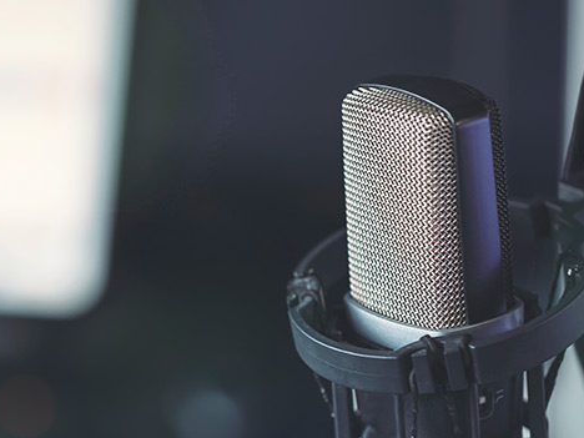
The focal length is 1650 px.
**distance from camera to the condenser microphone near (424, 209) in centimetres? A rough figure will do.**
about 52 centimetres

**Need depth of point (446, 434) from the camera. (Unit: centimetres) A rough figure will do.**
about 54 centimetres

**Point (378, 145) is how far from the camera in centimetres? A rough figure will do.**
about 53 centimetres

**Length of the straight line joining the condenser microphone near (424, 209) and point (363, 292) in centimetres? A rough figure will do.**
about 5 centimetres

